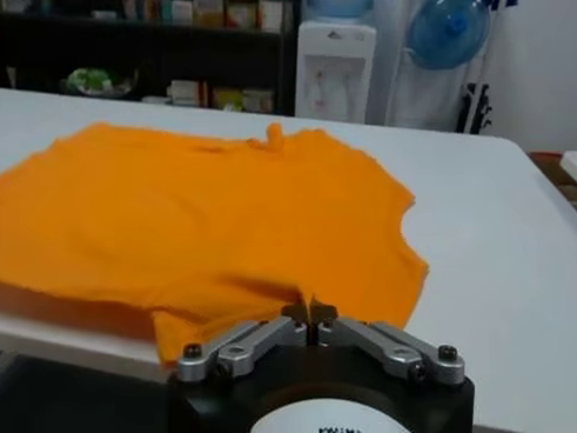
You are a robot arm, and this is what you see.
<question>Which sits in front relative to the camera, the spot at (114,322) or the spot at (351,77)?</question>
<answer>The spot at (114,322)</answer>
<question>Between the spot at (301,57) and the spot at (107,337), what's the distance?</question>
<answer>~4.7 ft</answer>
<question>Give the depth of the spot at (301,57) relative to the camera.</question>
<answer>~5.0 ft</answer>
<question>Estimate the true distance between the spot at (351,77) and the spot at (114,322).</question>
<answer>~4.7 ft</answer>
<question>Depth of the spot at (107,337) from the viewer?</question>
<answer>~1.0 ft</answer>
